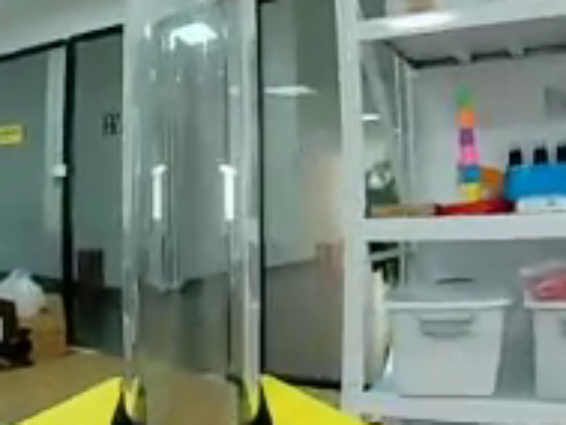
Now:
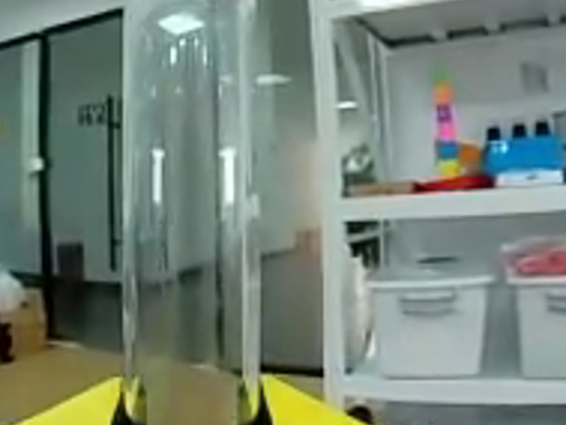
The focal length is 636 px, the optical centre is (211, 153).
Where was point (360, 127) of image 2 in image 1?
[383, 142]
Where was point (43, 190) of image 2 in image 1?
[65, 196]
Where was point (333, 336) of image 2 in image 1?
[352, 353]
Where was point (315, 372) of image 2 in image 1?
[332, 386]
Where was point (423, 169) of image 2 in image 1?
[445, 191]
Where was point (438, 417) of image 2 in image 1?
out of view
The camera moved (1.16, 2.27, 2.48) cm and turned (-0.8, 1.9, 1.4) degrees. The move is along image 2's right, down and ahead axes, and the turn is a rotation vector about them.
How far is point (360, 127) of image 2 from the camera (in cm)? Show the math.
Same point in image 1: (383, 142)
Lens distortion: small
With the camera's turn undone = (383, 142) rotated by (0.8, -1.9, -1.4) degrees = (360, 129)
Disparity in y = 129 - 127 = 2 px, too small to triangulate
Depth by eye ~ 183.4 cm
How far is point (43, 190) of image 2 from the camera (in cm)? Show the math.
Same point in image 1: (65, 196)
Lens distortion: small
With the camera's turn undone = (65, 196) rotated by (0.8, -1.9, -1.4) degrees = (44, 191)
Disparity in x = 44 - 43 = 1 px, too small to triangulate
Depth by eye ~ 439.3 cm
